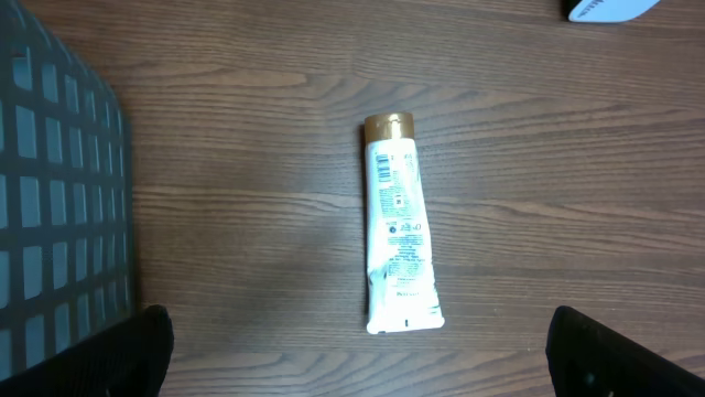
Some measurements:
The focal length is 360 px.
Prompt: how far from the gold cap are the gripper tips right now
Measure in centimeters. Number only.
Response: 25.9

